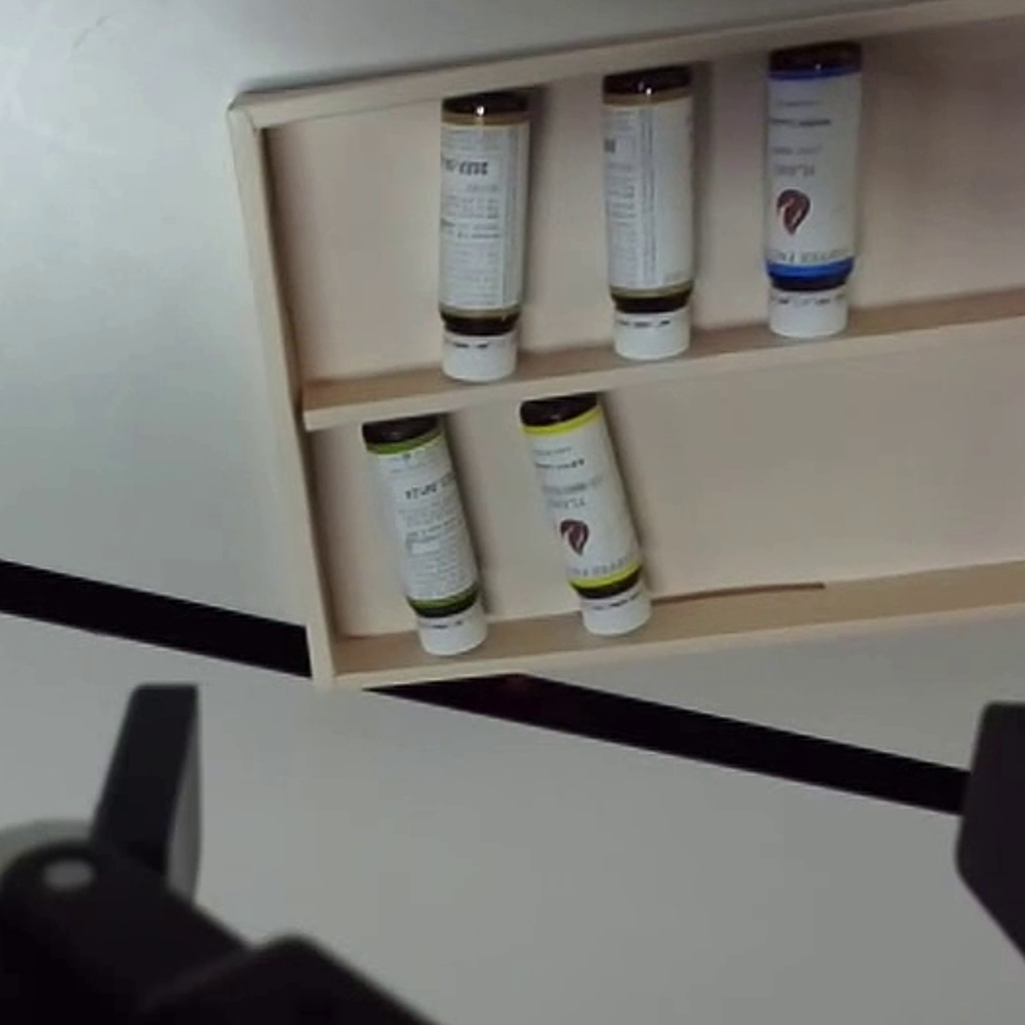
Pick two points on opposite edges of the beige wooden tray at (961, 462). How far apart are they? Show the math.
True size: about 18.5 cm
Edge pixels: (773, 23), (856, 627)
Apparent size = sqrt((856 - 773)^2 + (627 - 23)^2) = 610 px
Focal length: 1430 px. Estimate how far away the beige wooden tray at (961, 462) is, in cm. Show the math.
Distance from the camera = focal length * true size / apparent size = 1430 * 18.5 / 610 = 43.4 cm
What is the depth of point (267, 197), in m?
0.396
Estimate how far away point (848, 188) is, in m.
0.393
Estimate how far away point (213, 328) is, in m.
0.429
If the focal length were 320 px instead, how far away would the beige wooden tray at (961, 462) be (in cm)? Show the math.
Distance from the camera = focal length * true size / apparent size = 320 * 18.5 / 610 = 9.7 cm
